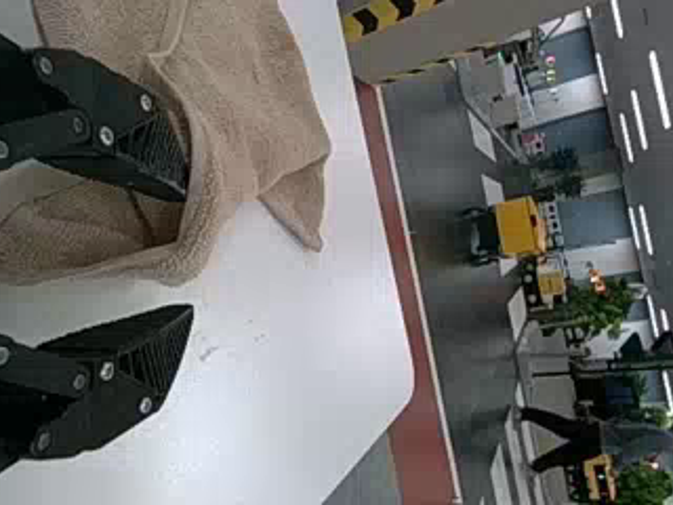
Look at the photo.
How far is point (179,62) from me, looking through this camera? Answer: 28.6 centimeters
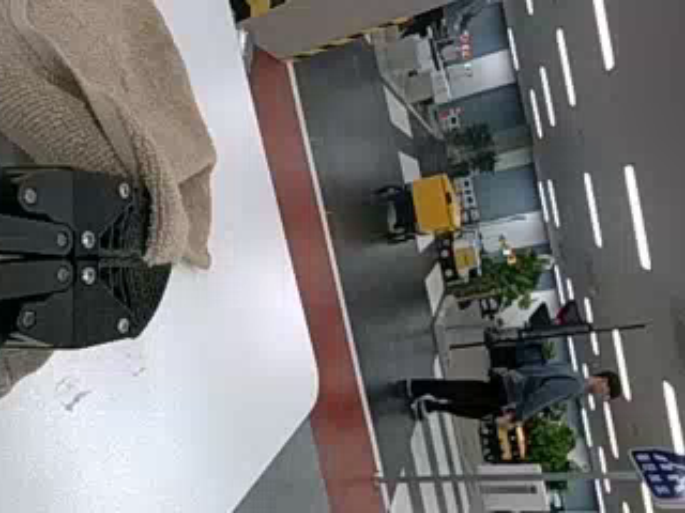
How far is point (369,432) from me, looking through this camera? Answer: 321.6 centimeters
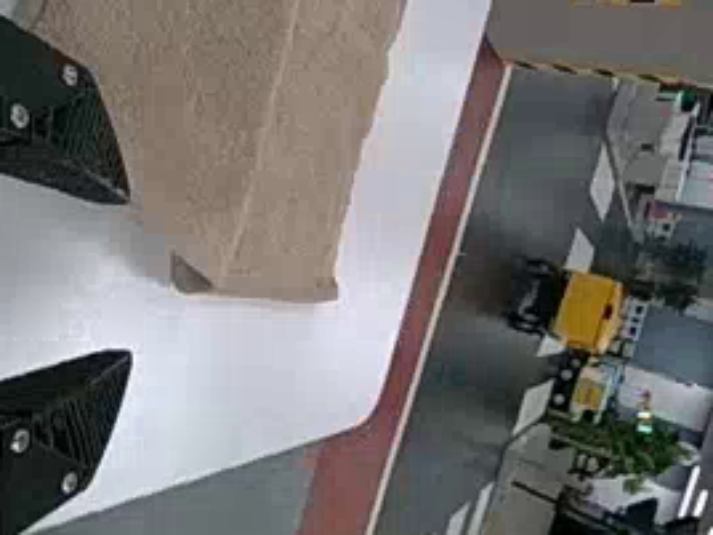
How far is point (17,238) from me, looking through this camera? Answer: 24.0 centimeters
